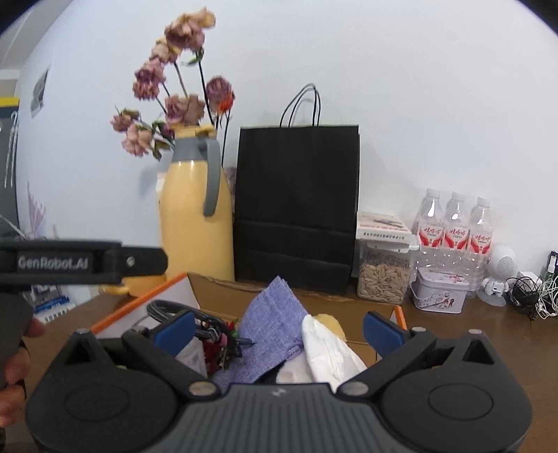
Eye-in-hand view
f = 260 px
[request] between the purple woven pouch at (275, 313) and the seed jar at (382, 275) which is further from camera
Return JSON.
[reply] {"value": "seed jar"}
[request] Please tell me whether the black casing at (70, 261) or the spot at pixel (411, 111) is farther from the camera. Return JSON.
[reply] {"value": "spot at pixel (411, 111)"}
[request] So how far is the purple woven pouch at (275, 313) from the white cloth at (327, 344) (cm)? Return JSON.
[reply] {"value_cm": 7.8}
[request] Please determine whether the white cloth at (327, 344) is closer to the camera than the tin at (439, 291). Return JSON.
[reply] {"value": true}
